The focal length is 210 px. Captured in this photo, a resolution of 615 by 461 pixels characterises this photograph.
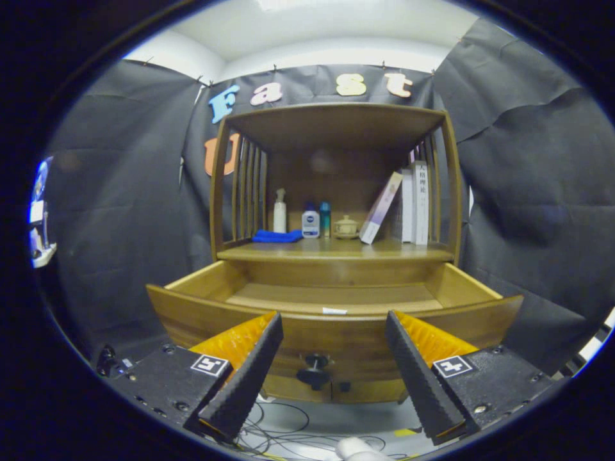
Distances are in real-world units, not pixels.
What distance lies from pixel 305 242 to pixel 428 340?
21.21 inches

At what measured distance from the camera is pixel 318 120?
462mm

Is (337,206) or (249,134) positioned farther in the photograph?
(337,206)

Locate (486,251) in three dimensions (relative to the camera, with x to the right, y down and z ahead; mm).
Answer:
(843, 113, 700)

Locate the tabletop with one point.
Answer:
[333, 251]

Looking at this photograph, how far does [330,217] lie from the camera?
731 millimetres

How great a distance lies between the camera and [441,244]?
0.42 metres

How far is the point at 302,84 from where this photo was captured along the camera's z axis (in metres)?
1.07

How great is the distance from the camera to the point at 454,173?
0.34m

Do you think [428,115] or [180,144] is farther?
[180,144]

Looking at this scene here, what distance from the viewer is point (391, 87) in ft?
3.16

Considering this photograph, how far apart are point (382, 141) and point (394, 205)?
9.86 inches

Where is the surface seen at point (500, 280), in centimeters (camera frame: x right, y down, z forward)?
(83.7, 25.5, 57.6)

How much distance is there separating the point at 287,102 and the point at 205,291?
130.0 centimetres

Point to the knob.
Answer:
(315, 370)

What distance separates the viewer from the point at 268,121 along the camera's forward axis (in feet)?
1.53

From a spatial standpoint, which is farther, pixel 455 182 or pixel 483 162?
pixel 483 162

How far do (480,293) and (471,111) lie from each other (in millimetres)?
1094

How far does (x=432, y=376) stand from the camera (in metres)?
0.05
